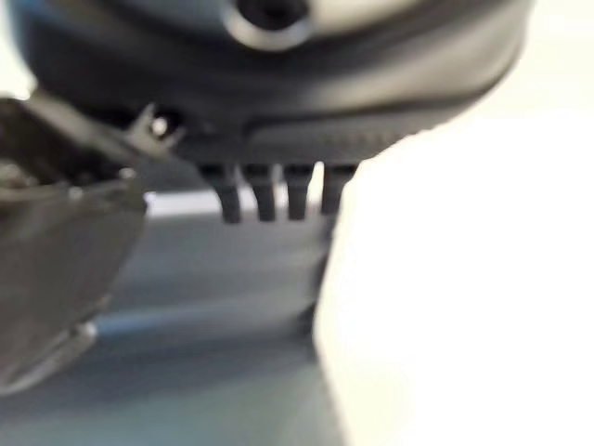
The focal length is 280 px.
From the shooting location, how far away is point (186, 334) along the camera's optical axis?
23.4cm

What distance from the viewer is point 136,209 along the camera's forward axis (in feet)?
0.307

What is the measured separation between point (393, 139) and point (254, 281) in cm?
20.4

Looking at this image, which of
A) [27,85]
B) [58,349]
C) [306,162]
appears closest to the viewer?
[306,162]

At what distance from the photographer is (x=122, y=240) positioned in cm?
9.2

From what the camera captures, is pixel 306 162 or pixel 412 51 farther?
pixel 306 162

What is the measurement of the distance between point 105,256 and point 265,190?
62 mm

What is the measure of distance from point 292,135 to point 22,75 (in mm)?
247

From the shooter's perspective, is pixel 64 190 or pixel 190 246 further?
pixel 190 246

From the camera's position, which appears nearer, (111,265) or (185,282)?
(111,265)

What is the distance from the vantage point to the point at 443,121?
0.204 ft

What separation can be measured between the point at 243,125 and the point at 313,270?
0.668 ft

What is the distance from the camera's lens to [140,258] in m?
0.181

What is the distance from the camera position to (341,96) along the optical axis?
5.4cm

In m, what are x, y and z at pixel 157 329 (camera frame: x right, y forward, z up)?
(-0.110, 0.221, -0.077)

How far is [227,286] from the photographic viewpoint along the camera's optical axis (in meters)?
0.253

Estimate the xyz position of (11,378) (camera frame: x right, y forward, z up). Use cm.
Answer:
(-9.3, 9.0, -4.8)

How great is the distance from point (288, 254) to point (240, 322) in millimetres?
77

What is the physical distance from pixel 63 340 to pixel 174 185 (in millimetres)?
72

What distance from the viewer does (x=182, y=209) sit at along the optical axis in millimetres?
144

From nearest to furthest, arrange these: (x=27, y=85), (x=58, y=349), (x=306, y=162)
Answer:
(x=306, y=162) < (x=58, y=349) < (x=27, y=85)

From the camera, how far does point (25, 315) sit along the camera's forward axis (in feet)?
0.272

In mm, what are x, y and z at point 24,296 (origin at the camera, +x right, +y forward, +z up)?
(-78, 80, -19)
